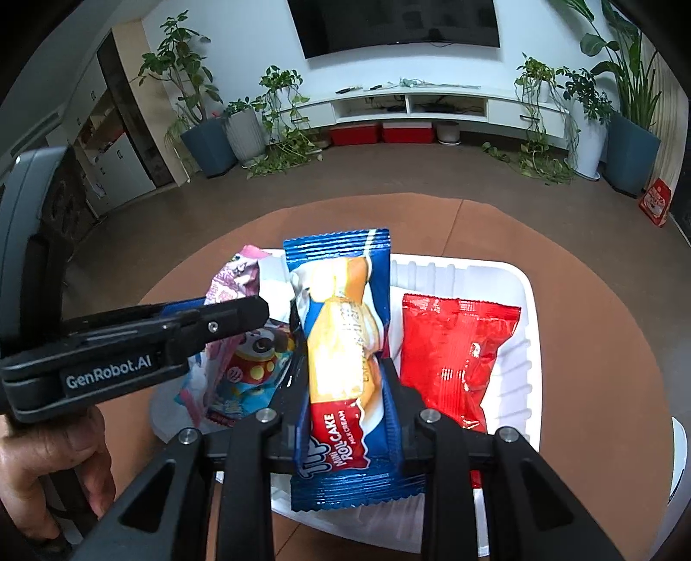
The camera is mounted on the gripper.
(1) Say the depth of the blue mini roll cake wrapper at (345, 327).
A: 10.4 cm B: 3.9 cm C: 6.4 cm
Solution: A: 10.4 cm
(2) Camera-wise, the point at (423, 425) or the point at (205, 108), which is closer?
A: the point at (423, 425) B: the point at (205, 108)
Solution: A: the point at (423, 425)
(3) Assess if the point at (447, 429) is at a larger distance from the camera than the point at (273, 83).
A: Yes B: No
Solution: B: No
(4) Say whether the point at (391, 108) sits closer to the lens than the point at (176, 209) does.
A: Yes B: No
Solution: A: Yes
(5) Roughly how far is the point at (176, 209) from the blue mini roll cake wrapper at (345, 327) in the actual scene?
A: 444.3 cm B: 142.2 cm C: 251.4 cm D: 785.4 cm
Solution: C: 251.4 cm
